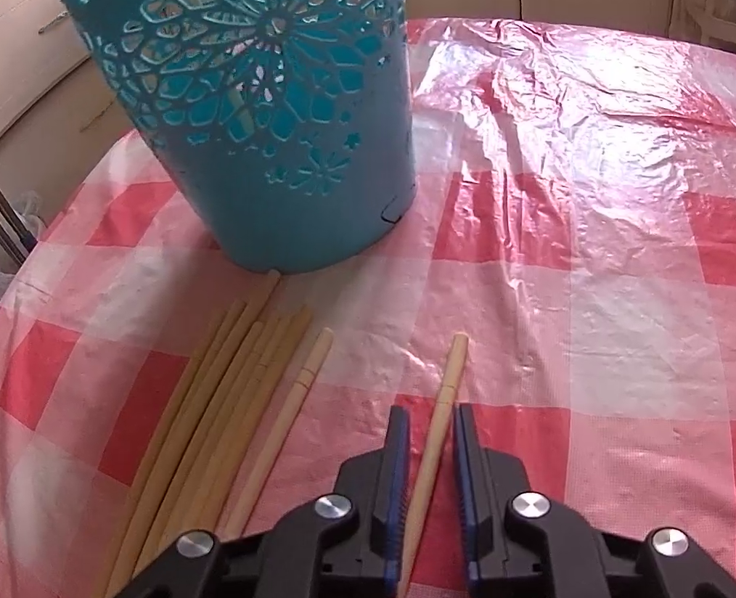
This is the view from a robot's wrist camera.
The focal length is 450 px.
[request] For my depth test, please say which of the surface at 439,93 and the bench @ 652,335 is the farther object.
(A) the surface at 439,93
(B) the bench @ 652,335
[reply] A
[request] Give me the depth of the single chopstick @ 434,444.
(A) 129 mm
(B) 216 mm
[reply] A
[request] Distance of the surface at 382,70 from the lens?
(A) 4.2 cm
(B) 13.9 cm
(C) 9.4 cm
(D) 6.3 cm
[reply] B
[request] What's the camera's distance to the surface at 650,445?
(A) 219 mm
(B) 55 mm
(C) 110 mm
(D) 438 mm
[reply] C
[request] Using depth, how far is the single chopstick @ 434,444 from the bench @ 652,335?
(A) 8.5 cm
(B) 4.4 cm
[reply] A
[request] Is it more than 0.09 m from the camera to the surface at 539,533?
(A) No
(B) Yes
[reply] A
